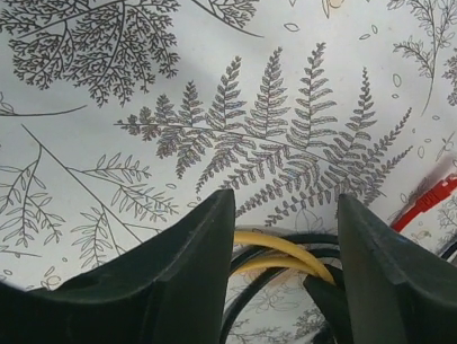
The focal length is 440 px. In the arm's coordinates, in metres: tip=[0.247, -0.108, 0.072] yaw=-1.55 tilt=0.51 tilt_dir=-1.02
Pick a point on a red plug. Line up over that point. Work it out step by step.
Red plug: pixel (446, 185)
Spot straight below the gripper: (227, 120)
Error right in the picture ≈ 0.140 m
Error up in the picture ≈ -0.084 m
Picture right, in the arm's axes = (cos(yaw), sin(yaw)) = (cos(-1.55), sin(-1.55)) = (0.021, -1.000)
Picture up, in the arm's axes = (-sin(yaw), cos(yaw)) = (1.000, 0.021)
Move = error right × picture right + error up × picture up = 0.140 × (0.021, -1.000) + (-0.084) × (1.000, 0.021) = (-0.081, -0.142) m
New position = tip + move = (0.247, -0.108) + (-0.081, -0.142) = (0.166, -0.250) m
Length of the move = √((-0.081)² + (-0.142)²) = 0.163 m
Lined up before moving (within 0.02 m)? 0.163 ≥ 0.02, so no
